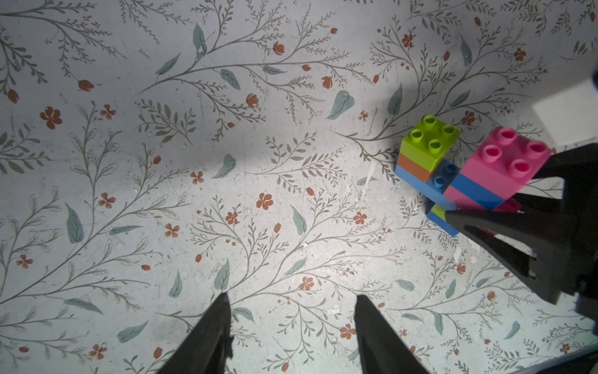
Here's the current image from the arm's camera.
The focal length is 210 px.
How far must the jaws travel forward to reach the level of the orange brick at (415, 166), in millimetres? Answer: 115 millimetres.
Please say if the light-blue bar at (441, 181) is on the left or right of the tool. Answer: Right.
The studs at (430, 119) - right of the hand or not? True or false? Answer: True.
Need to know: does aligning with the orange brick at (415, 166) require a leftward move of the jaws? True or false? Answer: False.
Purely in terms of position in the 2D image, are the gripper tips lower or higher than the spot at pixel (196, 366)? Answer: Higher.
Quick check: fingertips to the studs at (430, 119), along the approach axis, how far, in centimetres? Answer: 11.7 centimetres.
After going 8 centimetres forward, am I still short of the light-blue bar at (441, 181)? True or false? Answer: True.
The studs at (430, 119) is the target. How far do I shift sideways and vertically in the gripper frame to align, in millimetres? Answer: 109 millimetres right, 56 millimetres up.
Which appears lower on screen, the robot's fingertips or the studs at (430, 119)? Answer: The robot's fingertips.
